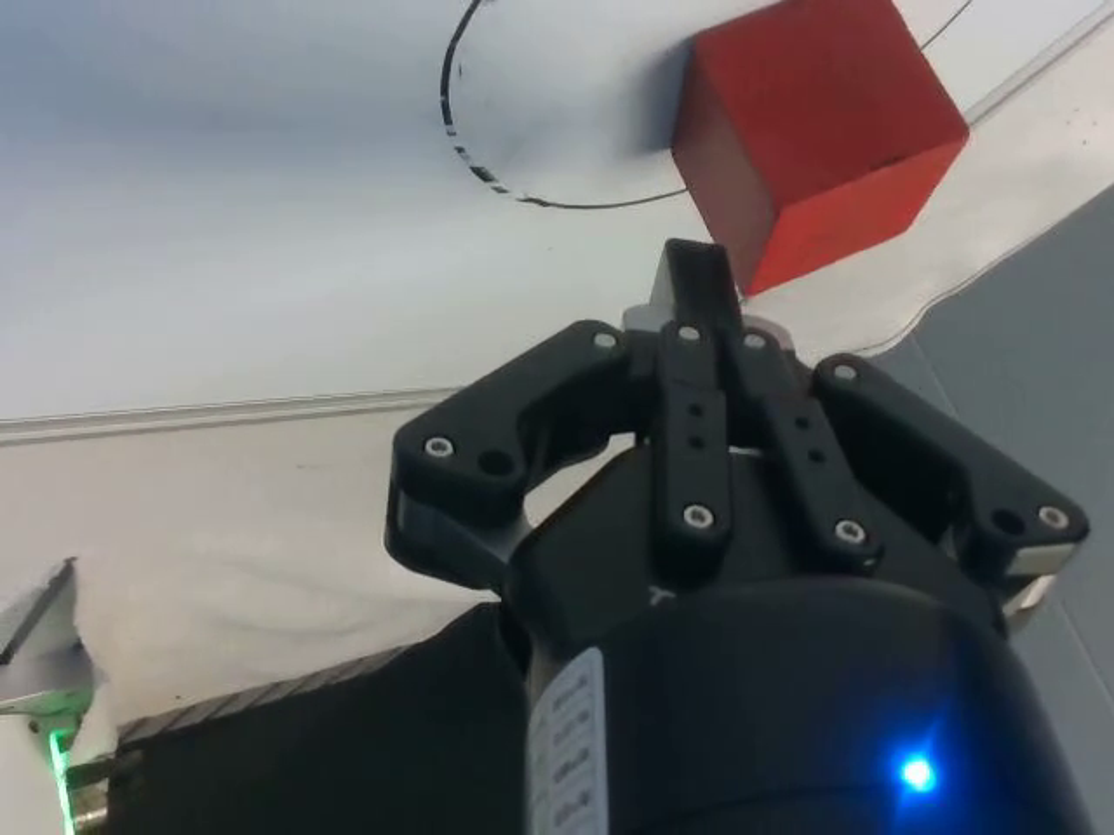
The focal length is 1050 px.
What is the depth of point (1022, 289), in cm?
106.6
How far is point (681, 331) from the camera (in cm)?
18.8
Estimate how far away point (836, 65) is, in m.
0.24
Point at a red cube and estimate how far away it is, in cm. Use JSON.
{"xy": [818, 134], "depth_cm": 24.0}
